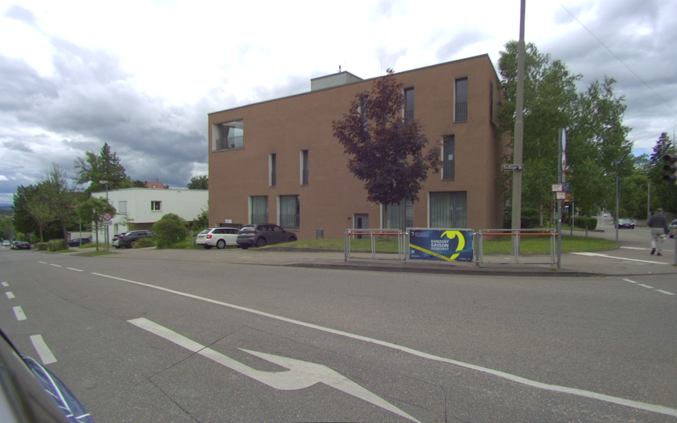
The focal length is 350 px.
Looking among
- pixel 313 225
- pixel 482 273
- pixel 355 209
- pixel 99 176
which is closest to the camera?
pixel 482 273

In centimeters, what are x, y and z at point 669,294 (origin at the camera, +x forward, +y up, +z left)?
(662, -154, -632)

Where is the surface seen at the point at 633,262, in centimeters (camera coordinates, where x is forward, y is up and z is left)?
(1065, -153, -907)

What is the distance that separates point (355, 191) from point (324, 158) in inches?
135

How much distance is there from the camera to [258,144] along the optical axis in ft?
92.6

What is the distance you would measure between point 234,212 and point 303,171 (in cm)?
766

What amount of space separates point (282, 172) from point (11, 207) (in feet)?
213

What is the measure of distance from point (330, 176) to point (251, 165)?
7722 mm

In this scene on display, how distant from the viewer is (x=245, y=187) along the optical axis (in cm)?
2909

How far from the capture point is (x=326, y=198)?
975 inches

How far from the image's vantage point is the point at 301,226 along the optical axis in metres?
26.0

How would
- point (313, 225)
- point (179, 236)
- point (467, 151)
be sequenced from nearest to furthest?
point (467, 151), point (313, 225), point (179, 236)

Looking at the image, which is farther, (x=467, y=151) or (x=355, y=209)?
(x=355, y=209)

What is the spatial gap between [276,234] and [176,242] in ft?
40.1

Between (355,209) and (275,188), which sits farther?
(275,188)

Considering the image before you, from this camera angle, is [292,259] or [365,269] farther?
[292,259]

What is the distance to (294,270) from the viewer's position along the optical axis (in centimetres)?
1145

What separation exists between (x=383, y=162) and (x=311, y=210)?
10304 mm

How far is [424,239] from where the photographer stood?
1045cm

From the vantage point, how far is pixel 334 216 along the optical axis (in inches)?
964

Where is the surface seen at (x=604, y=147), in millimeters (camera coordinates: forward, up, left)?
(18120, 3158, -13964)

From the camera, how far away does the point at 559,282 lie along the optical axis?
814cm

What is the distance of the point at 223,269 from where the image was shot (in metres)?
12.9
